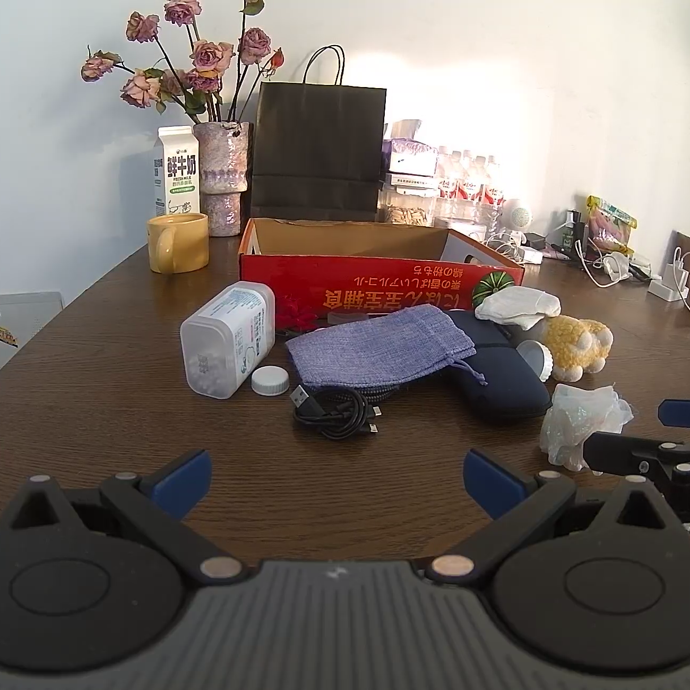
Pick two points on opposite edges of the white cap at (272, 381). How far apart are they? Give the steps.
True span ≈ 2.9 cm
Opposite edges: (251, 381), (289, 381)
Span in the image = 289 − 251 = 38 px
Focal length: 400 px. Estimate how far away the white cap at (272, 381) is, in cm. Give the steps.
Depth = focal length × true span ÷ span in the image = 400 × 2.9 ÷ 38 = 30.5 cm
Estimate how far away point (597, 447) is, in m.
0.172
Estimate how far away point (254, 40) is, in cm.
51.8
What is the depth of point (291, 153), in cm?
70.0
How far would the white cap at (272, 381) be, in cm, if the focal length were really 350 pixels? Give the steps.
Depth = focal length × true span ÷ span in the image = 350 × 2.9 ÷ 38 = 26.7 cm
